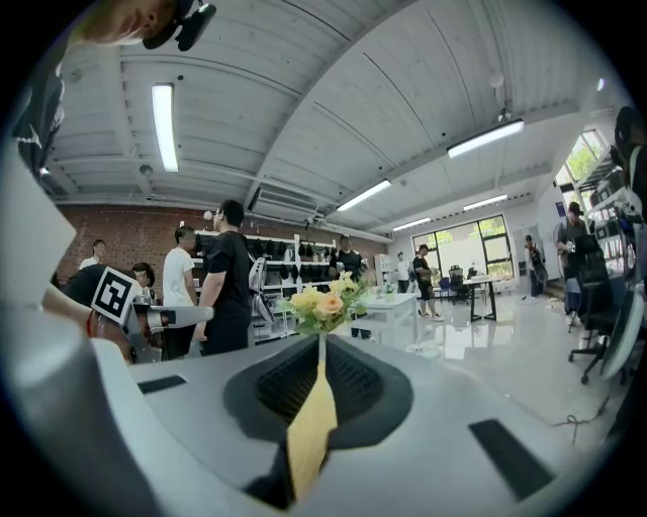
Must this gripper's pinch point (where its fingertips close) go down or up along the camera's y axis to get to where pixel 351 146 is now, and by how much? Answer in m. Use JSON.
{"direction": "up", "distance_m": 1.779}

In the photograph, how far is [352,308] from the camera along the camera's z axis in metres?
0.348

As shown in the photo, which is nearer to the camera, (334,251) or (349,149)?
(349,149)

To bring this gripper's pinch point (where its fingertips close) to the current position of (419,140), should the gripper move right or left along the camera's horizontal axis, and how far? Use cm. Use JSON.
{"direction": "right", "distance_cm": 142.8}

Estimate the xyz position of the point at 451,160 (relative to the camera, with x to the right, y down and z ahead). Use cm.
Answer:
(231.6, -185.9, 205.3)

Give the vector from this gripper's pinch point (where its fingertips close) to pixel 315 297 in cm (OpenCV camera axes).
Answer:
(-1.6, 3.0, 22.6)

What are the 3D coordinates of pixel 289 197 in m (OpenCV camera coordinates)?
(-0.732, -1.246, 2.861)

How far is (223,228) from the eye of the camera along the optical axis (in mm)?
1009

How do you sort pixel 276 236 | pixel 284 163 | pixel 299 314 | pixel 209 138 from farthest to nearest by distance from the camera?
pixel 276 236
pixel 284 163
pixel 209 138
pixel 299 314

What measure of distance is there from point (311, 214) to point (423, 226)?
4.268m

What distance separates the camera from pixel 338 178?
2755 mm

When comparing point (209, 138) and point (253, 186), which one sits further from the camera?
point (253, 186)

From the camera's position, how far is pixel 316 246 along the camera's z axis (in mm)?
3305

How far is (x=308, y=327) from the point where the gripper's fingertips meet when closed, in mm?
249

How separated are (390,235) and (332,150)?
169.51 inches

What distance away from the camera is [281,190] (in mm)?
2838

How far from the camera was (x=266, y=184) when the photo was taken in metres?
2.659

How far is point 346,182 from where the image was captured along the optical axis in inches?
113.73

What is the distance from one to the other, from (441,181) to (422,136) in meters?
1.561

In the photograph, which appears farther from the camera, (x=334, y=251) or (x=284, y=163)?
(x=334, y=251)

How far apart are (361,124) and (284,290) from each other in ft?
9.507

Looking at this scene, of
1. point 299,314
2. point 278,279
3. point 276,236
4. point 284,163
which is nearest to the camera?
point 299,314

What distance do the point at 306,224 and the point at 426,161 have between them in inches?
106.32

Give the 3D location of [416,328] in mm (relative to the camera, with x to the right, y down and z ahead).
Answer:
(1101, 847, 1630)

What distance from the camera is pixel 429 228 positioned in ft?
16.277

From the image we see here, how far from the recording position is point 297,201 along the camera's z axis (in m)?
3.022

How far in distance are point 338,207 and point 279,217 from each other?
54.30 inches
